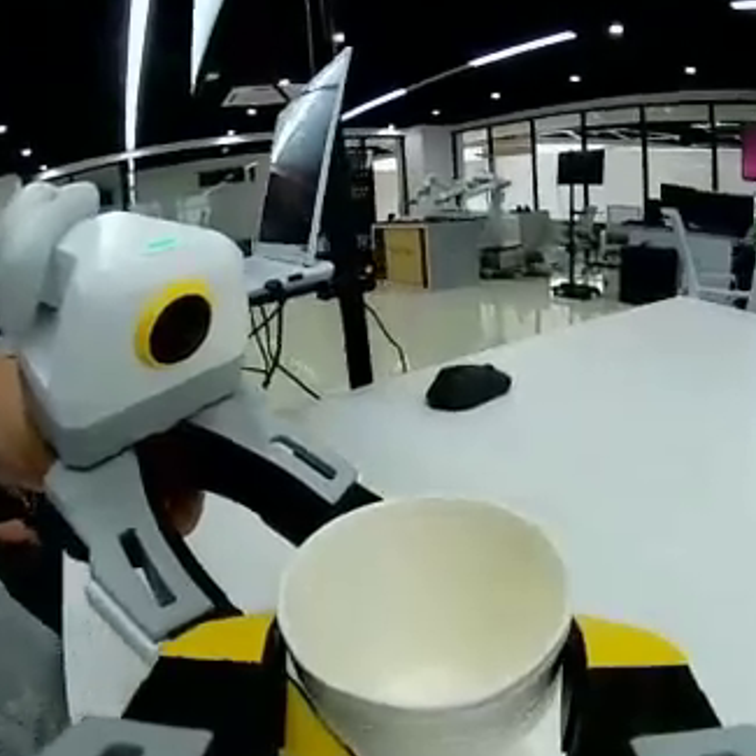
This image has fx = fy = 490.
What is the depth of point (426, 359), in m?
3.06
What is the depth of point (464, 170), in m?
5.47
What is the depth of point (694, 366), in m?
0.61
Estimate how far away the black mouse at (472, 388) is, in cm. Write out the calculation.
Physical span ≈ 8.8 cm
Endpoints: (431, 388), (508, 388)
Span in pixels = 508 − 431 = 77 px
Distance = focal length × physical span / span in pixels = 490 × 8.8 / 77 = 56.0 cm
